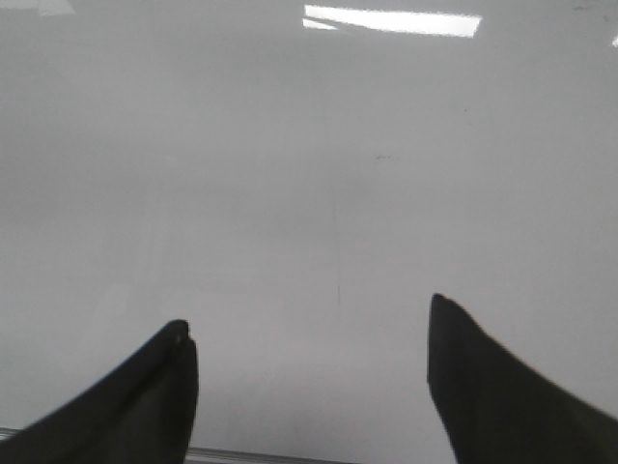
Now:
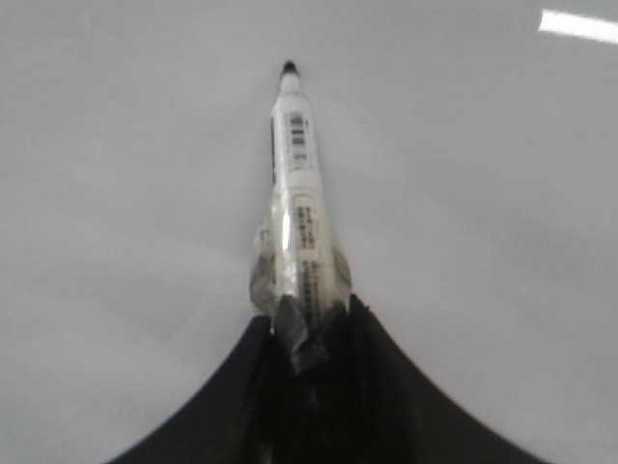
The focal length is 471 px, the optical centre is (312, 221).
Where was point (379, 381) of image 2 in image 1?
on the gripper
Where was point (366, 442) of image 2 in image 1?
on the gripper
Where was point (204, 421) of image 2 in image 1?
on the gripper
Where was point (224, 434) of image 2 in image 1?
on the gripper
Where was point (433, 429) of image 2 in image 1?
on the gripper
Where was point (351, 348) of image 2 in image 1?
on the gripper
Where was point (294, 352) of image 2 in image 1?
moved
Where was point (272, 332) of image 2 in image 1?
on the gripper
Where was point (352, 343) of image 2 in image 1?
on the gripper
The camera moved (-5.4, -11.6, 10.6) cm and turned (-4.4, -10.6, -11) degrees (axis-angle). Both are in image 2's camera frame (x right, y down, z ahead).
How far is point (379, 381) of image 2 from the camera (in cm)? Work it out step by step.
In image 1: it moves with the camera, so can't triangulate
Estimated depth ≈ 8.5 cm
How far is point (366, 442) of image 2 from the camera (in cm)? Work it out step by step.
In image 1: it moves with the camera, so can't triangulate
Estimated depth ≈ 7.7 cm
